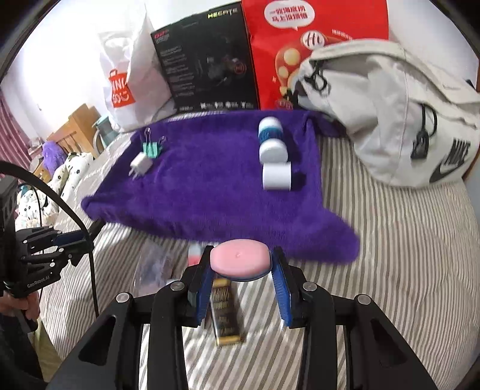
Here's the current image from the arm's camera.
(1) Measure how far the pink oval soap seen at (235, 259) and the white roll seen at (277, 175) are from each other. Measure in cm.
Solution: roughly 12.6cm
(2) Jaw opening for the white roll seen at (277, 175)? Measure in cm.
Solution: roughly 3.2cm
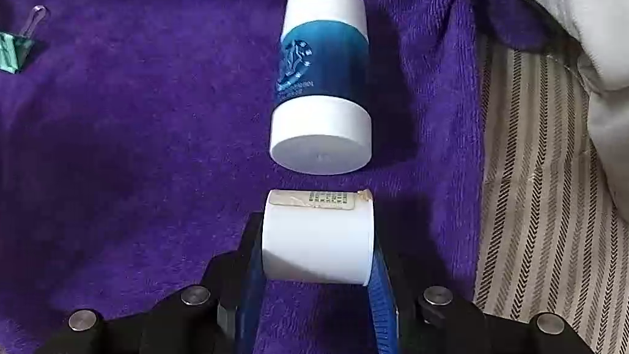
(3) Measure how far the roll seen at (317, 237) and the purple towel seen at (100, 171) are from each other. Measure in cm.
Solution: roughly 11.6cm
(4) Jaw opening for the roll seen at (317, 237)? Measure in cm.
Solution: roughly 3.1cm
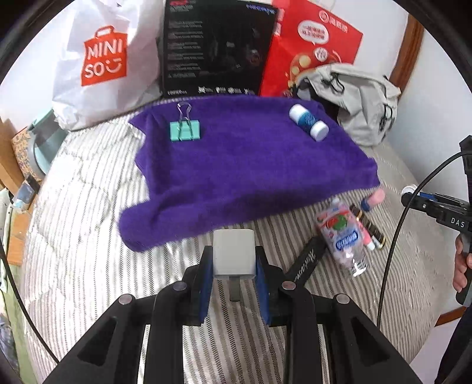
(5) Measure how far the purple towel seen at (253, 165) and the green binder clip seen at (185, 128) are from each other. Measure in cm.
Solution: roughly 10.9cm
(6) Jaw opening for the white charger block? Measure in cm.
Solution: roughly 2.5cm
